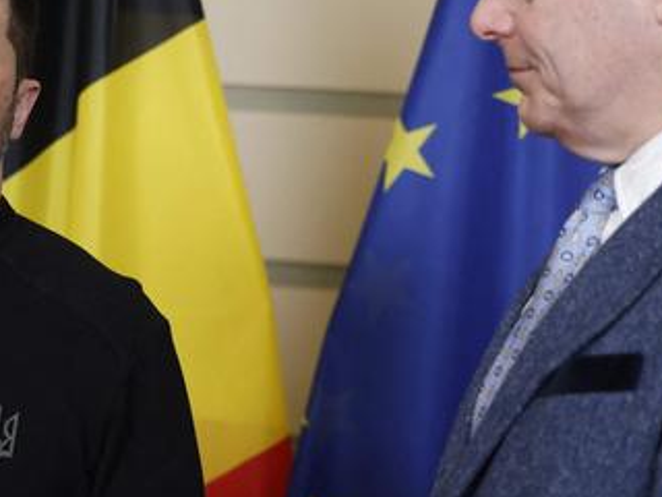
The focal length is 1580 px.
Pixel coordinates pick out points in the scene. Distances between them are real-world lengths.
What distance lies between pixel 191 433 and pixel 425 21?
1265 mm

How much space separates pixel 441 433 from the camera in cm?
230

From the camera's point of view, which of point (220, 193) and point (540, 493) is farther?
point (220, 193)

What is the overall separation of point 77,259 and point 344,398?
713 mm

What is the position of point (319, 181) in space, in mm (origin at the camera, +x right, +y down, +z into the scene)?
(-20, -117, 2758)

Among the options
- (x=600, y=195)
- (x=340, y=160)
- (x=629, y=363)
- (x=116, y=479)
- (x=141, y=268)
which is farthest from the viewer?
(x=340, y=160)

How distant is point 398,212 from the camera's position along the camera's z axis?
7.65 ft

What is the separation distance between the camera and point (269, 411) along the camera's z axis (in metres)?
2.32

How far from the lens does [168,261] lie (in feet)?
7.59

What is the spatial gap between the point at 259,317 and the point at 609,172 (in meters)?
1.10

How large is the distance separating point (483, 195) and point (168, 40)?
518mm

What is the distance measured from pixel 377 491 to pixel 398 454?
6 cm

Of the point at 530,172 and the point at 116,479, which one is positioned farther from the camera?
the point at 530,172

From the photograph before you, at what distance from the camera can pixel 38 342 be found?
5.31 ft

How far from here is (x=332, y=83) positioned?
276 centimetres

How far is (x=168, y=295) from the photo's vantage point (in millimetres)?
2314

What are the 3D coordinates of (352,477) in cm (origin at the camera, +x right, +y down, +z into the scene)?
(3, 33, 231)

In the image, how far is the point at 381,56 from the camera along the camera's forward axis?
9.08 ft

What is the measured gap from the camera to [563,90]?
48.8 inches

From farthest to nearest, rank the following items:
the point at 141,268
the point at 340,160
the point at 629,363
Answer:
the point at 340,160
the point at 141,268
the point at 629,363

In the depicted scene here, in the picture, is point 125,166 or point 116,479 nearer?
point 116,479

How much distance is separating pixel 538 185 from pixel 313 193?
0.55 meters

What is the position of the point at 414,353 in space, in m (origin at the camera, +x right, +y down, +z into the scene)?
(0.12, 0.15, 2.31)
